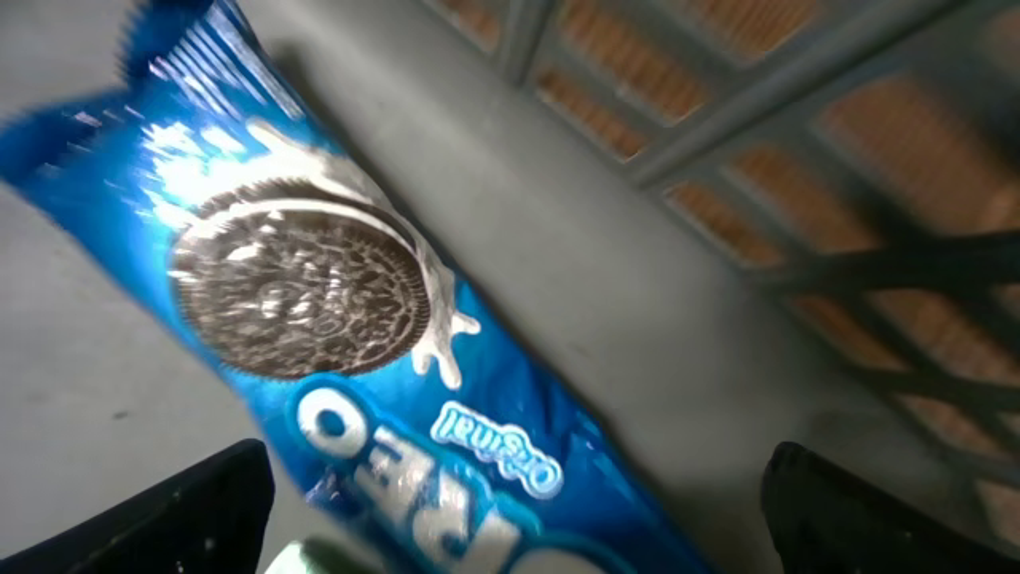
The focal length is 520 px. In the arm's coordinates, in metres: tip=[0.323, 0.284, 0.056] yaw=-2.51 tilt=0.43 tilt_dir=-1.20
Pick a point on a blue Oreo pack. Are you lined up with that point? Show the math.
Blue Oreo pack: pixel (434, 437)
Going straight down, the gripper lands at: (504, 453)
Offset right in the image ≈ -0.013 m
Offset up in the image ≈ 0.004 m
Image right, in the arm's axes = (cos(yaw), sin(yaw)) = (cos(-2.51), sin(-2.51)) = (-0.807, -0.590)
Image up, in the arm's axes = (-sin(yaw), cos(yaw)) = (0.590, -0.807)
Move = offset right × image right + offset up × image up = -0.013 × (-0.807, -0.590) + 0.004 × (0.590, -0.807) = (0.013, 0.004) m
New position = tip + move = (0.323, 0.284) + (0.013, 0.004) = (0.336, 0.288) m
Distance to move = √(0.013² + 0.004²) = 0.014 m
Lined up (within 0.02 m)? 0.014 < 0.02, so yes
